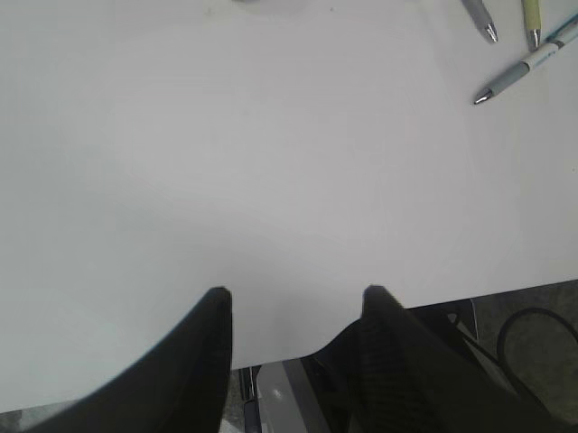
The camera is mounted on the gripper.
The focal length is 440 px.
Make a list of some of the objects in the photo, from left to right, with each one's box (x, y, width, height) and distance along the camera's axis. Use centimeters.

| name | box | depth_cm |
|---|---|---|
| white and gray pen | [474, 15, 104, 90] | 38.5 |
| yellow-green pen | [522, 0, 19, 51] | 38.3 |

